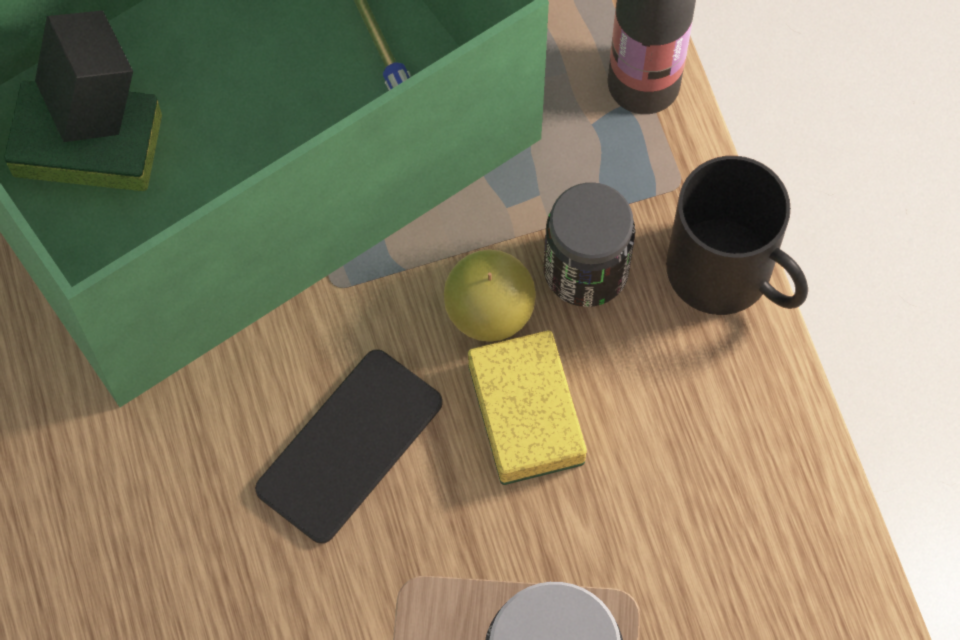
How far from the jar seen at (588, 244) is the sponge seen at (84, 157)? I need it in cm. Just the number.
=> 41
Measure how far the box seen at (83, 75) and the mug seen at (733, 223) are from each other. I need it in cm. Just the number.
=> 52
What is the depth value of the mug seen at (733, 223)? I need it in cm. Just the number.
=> 171
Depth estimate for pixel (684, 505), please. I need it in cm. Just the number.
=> 163
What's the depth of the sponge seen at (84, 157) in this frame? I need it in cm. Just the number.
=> 169
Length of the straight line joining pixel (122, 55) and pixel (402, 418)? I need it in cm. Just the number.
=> 35
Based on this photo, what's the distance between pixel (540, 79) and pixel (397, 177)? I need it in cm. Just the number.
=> 13
